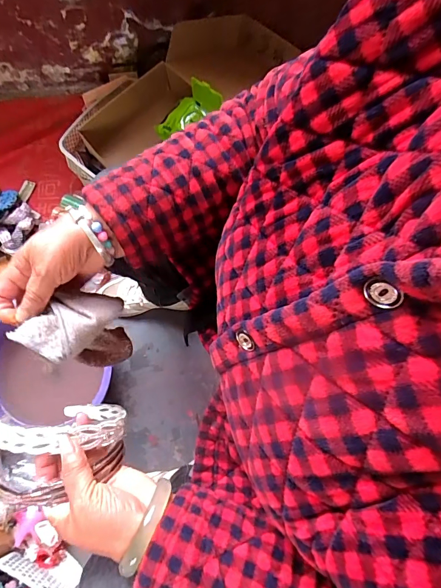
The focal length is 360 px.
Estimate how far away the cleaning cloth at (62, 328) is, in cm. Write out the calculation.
Edges: (6, 334), (131, 341)
True size ≈ 12.7 cm
Size in the image = √((131 − 6)² + (341 − 334)²) = 125 px
Distance = focal length × true size ÷ size in the image = 360 × 12.7 ÷ 125 = 36.6 cm
